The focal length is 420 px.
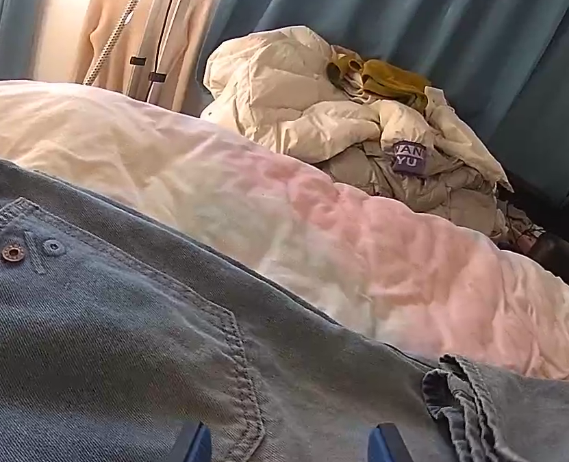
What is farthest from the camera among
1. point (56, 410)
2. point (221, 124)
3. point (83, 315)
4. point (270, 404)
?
point (221, 124)

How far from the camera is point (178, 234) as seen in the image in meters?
0.258

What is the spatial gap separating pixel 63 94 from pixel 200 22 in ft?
3.333

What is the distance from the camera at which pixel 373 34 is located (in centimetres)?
131.6

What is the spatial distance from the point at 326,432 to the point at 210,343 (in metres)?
0.078

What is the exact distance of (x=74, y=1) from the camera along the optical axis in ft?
3.770

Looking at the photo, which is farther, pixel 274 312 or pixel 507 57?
pixel 507 57

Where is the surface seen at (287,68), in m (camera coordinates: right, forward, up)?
(0.006, 1.012, 0.417)

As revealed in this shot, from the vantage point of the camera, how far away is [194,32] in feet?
4.148

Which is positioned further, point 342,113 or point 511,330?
point 342,113

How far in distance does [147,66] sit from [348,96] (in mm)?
637

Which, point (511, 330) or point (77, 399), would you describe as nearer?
point (77, 399)

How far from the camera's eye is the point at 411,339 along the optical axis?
13.90 inches

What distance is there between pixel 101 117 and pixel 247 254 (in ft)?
0.677

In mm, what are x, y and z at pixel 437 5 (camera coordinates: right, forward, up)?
(510, 1245, 816)

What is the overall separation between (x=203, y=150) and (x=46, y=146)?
0.161 meters

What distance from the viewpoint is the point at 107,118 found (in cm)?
38.6

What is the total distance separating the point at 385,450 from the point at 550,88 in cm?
178.4

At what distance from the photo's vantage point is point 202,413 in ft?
0.544

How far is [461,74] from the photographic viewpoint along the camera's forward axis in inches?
54.37

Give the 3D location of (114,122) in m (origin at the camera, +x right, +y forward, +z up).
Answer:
(-0.166, 0.387, 0.115)

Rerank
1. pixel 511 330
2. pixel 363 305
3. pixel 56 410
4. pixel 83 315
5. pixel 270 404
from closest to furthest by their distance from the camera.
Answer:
pixel 56 410 < pixel 83 315 < pixel 270 404 < pixel 363 305 < pixel 511 330

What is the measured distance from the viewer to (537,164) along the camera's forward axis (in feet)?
5.218
